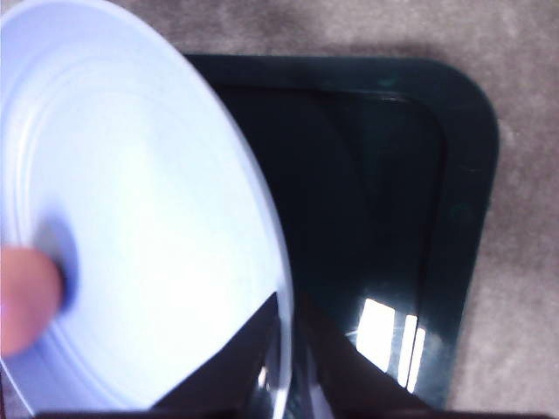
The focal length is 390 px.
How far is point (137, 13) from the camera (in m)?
0.155
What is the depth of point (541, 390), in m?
0.114
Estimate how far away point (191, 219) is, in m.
0.147
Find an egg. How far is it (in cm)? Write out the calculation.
Location: (30, 277)
Edge pixels: (31, 250), (31, 343)
Size in pixels = 343 − 250 = 93 px
True size ≈ 4.4 cm
Depth = focal length × true size ÷ size in pixels = 390 × 4.4 ÷ 93 = 18.5 cm
